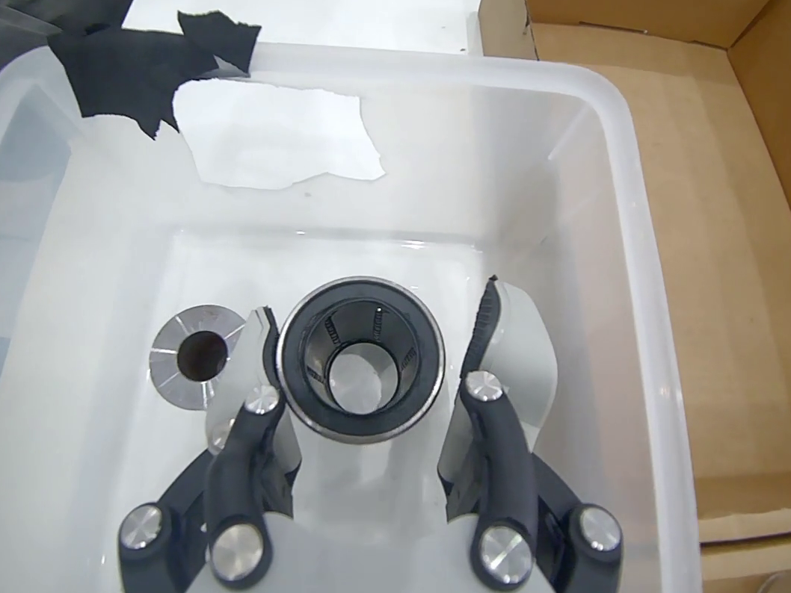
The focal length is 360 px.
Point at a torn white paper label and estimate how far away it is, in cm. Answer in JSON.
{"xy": [273, 141], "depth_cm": 13.7}
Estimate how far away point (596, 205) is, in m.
0.108
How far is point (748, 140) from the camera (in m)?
0.228
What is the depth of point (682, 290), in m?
0.194
